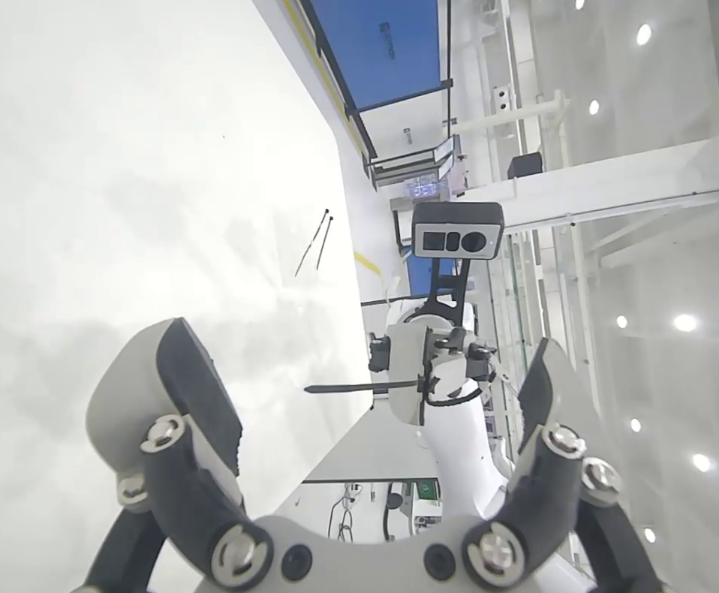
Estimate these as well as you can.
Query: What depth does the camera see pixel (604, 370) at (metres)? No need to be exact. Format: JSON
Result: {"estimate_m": 3.90}
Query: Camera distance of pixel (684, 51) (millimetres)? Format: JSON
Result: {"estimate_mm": 2744}
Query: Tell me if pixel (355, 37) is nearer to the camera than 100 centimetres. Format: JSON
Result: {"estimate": false}
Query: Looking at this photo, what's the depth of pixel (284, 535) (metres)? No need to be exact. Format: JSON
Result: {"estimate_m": 0.06}
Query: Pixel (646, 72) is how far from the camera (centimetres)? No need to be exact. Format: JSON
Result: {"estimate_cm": 309}
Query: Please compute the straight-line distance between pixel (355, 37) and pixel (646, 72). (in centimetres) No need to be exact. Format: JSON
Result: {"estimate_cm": 270}
